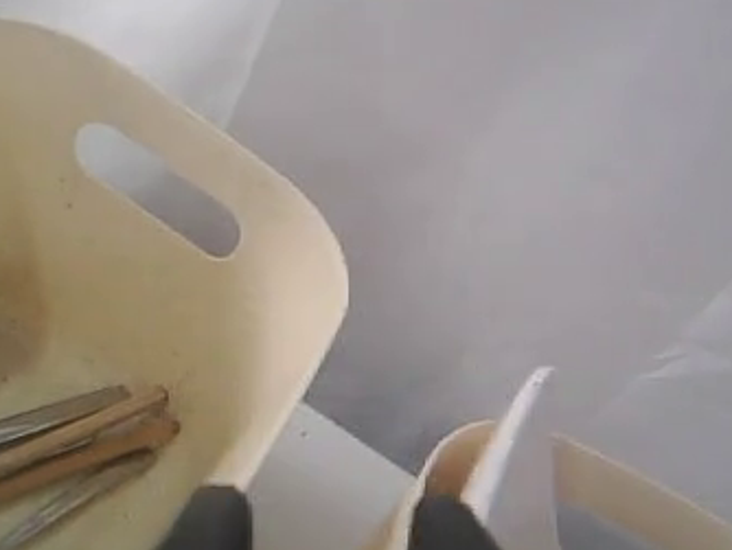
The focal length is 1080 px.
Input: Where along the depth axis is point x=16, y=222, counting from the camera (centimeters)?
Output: 44.9
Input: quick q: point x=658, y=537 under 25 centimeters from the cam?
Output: nope
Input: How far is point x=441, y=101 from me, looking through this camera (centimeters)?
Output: 51.1
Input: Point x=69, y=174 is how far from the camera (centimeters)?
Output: 43.2
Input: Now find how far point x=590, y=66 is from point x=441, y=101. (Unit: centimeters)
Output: 7.2
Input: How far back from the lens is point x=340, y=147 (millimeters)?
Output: 542
